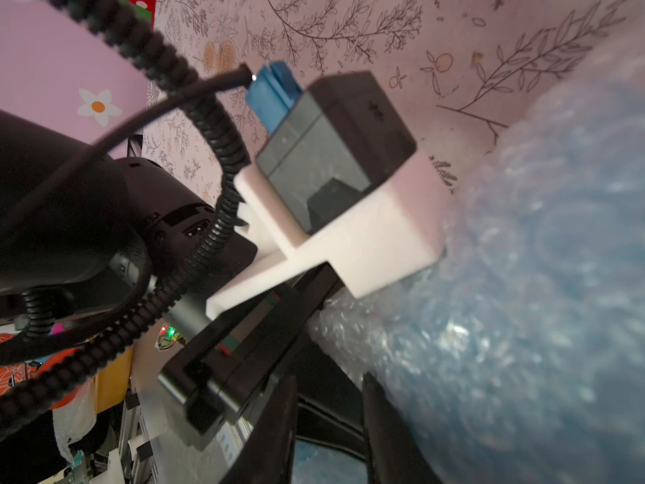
how far is the surface at 172,301 from the surface at 284,372 in real life
Reply in plain English.
Straight-line distance, the surface at 284,372 to the surface at 172,301: 5.4 centimetres.

how far is the surface at 404,55 from the surface at 62,414 in real life
Reply in plain English.
Straight-line distance, the surface at 62,414 to the surface at 404,55: 93.4 centimetres.

how far is the surface at 364,19 from the surface at 152,315 in real life
Reply in plain English.
Straight-line distance, the surface at 152,315 to the surface at 364,19: 18.7 centimetres.

Estimate the distance from the camera to the surface at 284,372. Reply in plain English.
As far as I can tell, the surface at 284,372 is 10.0 centimetres from the camera.

The surface at 62,414 or the surface at 152,315: which one is farther away from the camera? Reply in plain English.
Of the surface at 62,414 and the surface at 152,315, the more distant from the viewpoint is the surface at 62,414.

What depth would a depth sensor at the camera report for the surface at 404,55? Reply in plain English.
The surface at 404,55 has a depth from the camera of 14.7 centimetres.

Tell me the distance from the viewpoint to the surface at 327,244. Reply in plain English.
Relative to the camera, the surface at 327,244 sits at a depth of 6.8 centimetres.

